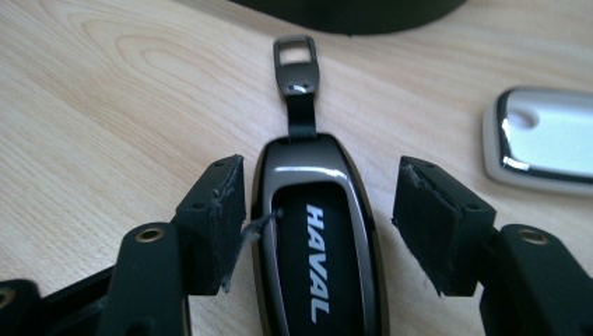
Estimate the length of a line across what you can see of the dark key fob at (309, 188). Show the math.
Physical size ≈ 3.8 cm
Edge pixels: (253, 194), (361, 183)
Size in the image = √((361 − 253)² + (194 − 183)²) = 109 px
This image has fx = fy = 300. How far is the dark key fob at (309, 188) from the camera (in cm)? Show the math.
Depth = focal length × physical size ÷ size in the image = 300 × 3.8 ÷ 109 = 10.5 cm
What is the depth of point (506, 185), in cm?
11.9
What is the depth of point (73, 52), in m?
0.166
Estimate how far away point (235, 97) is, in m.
0.146
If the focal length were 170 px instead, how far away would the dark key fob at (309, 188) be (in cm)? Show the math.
Depth = focal length × physical size ÷ size in the image = 170 × 3.8 ÷ 109 = 5.9 cm
